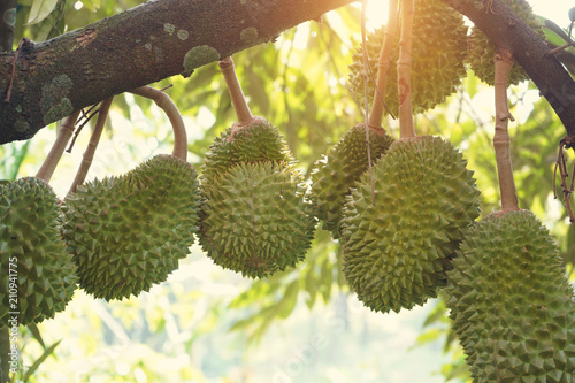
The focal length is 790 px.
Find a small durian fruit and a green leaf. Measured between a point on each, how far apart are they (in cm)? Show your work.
Small durian fruit: pixel (406, 223), depth ~ 96.1 cm
Green leaf: pixel (39, 361), depth ~ 125.0 cm
Gap in the image plane ~ 58.8 cm
Depth gap = 125.0 - 96.1 = 28.9 cm
Distance = sqrt(gap in the image plane**2 + depth gap**2) = sqrt(58.8**2 + 28.9**2) = 65.5 cm
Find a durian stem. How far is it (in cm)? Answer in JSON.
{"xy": [504, 132], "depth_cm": 102.6}
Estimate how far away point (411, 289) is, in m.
0.967
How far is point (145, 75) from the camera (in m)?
0.972
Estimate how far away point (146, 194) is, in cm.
104.6
